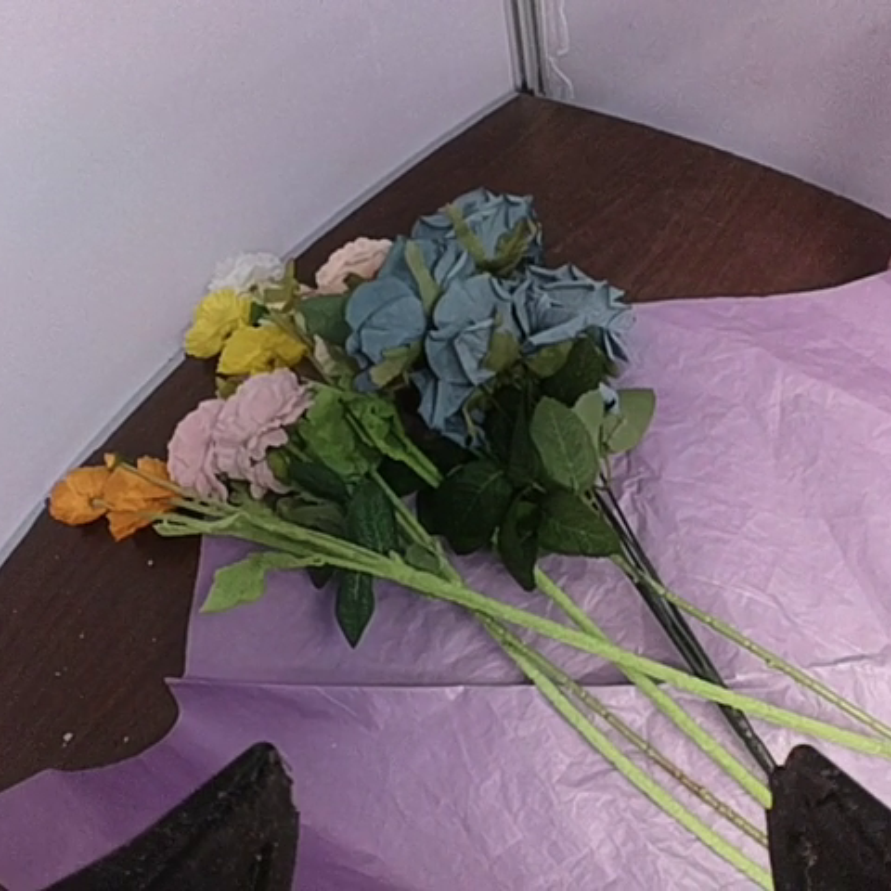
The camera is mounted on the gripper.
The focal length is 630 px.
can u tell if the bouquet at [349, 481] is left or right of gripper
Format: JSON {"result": "left"}
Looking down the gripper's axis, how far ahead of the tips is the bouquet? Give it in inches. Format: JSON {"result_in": 9.6}
